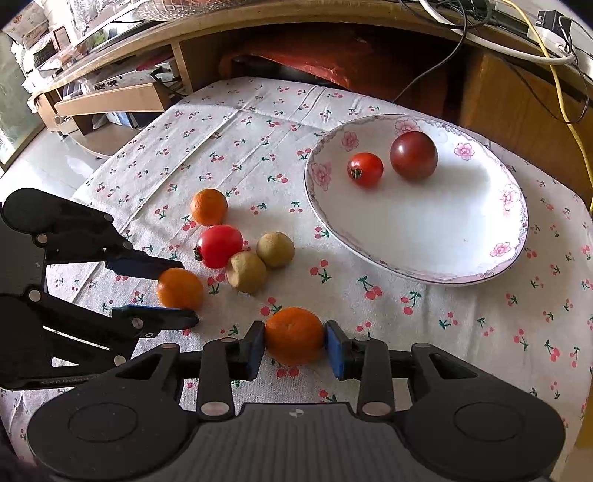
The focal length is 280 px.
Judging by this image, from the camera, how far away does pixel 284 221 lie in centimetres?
21.5

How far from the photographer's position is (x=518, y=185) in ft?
0.553

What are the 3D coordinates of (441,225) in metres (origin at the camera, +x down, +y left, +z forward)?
(-0.027, -0.110, 0.190)

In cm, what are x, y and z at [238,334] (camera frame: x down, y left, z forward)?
(4.8, 3.9, 17.2)

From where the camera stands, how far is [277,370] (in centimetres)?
15.8

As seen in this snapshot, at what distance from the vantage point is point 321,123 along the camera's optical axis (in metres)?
0.276

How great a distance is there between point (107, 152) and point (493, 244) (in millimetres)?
842

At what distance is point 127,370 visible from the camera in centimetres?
6.7

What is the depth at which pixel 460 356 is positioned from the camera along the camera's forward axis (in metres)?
0.146

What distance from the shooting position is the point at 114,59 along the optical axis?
27.6cm

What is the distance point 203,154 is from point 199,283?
16.4 centimetres

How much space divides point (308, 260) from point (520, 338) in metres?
0.169

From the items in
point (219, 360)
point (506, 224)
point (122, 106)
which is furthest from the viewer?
point (122, 106)

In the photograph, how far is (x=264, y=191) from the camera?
233 mm

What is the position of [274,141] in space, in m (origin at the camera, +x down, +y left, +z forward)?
(-0.126, 0.025, 0.268)

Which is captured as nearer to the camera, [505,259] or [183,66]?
[505,259]

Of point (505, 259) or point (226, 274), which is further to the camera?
point (226, 274)

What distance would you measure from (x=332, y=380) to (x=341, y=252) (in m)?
0.088

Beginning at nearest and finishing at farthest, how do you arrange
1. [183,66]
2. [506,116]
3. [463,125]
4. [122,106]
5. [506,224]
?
[506,224]
[506,116]
[463,125]
[183,66]
[122,106]

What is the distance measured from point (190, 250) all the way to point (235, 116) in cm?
19.4

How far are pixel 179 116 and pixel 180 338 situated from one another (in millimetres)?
307

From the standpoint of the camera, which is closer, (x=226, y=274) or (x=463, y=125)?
(x=226, y=274)

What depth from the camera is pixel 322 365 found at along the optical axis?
157 mm
